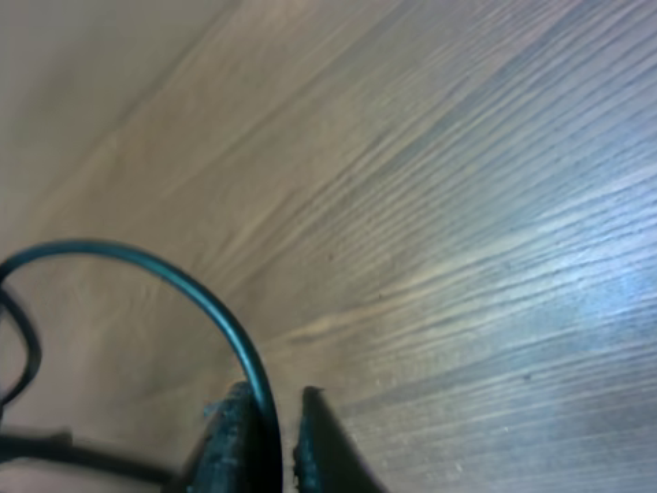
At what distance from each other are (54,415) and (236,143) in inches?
18.41

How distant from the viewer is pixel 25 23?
1.432 ft

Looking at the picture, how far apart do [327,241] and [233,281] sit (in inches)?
4.54

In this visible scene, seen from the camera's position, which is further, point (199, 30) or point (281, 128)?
point (199, 30)

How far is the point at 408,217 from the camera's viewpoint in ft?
1.155

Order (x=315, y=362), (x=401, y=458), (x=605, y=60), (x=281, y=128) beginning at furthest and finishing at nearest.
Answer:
(x=281, y=128) > (x=315, y=362) > (x=401, y=458) > (x=605, y=60)

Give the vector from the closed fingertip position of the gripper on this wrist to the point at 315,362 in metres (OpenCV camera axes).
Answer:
(-0.003, 0.064, 0.283)

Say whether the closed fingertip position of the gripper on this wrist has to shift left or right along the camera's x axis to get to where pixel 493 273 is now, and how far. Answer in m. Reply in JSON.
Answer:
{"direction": "right", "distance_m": 0.121}

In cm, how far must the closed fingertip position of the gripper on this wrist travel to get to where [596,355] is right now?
25.1

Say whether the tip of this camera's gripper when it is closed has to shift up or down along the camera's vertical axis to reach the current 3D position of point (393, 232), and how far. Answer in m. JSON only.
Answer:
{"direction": "up", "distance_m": 0.046}

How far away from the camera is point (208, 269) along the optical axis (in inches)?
18.12

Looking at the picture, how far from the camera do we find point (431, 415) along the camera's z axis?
322mm

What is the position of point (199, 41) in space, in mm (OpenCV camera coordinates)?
(-156, -247, 521)

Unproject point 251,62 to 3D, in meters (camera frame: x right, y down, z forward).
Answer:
(-0.083, -0.197, 0.468)

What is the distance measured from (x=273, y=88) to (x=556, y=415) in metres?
0.366

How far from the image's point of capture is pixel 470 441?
12.11 inches

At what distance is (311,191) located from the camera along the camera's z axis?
404 mm

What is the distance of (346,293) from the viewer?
0.371m

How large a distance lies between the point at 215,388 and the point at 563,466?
0.296 metres

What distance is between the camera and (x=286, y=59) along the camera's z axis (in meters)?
0.441

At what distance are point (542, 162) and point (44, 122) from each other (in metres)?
0.585

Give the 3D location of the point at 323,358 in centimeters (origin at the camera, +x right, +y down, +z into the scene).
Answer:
(-0.5, 9.4, 37.4)

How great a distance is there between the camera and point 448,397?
31.9 centimetres

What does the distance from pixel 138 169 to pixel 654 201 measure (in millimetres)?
521

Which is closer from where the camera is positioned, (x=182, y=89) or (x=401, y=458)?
(x=401, y=458)

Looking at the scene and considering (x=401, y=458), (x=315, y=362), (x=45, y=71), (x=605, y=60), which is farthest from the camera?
(x=45, y=71)
